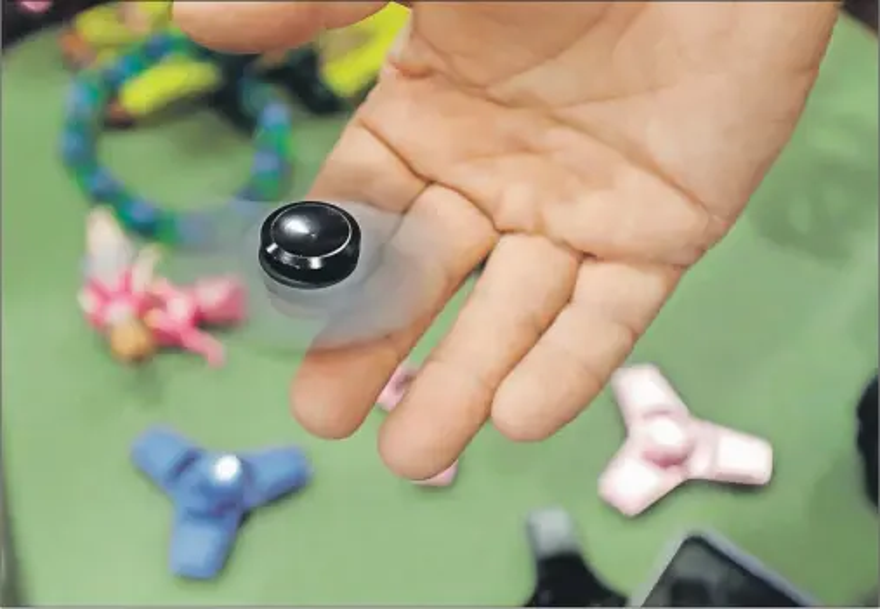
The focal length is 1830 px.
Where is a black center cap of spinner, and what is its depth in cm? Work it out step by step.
Position in the image: (309, 245)
Endpoints: (261, 248), (360, 242)
Size in pixels = sqrt((360 - 261)**2 + (248 - 242)**2) = 99 px
Real size ~ 2.3 cm
Depth = focal length * real size / size in pixels = 1830 * 2.3 / 99 = 42.5 cm
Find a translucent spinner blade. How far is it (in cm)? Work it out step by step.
Position in the image: (334, 304)
Endpoints: (174, 276), (438, 276)
Size in pixels = 438 - 174 = 264 px
Real size ~ 6.5 cm
Depth = focal length * real size / size in pixels = 1830 * 6.5 / 264 = 45.1 cm
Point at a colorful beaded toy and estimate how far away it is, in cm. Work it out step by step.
Position in the image: (143, 209)
Endpoints: (66, 120), (288, 176)
Size in pixels = sqrt((288 - 66)**2 + (176 - 120)**2) = 229 px
Real size ~ 8.7 cm
Depth = focal length * real size / size in pixels = 1830 * 8.7 / 229 = 69.5 cm
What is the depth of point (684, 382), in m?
0.657
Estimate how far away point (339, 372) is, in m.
0.452
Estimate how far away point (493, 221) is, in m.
0.468
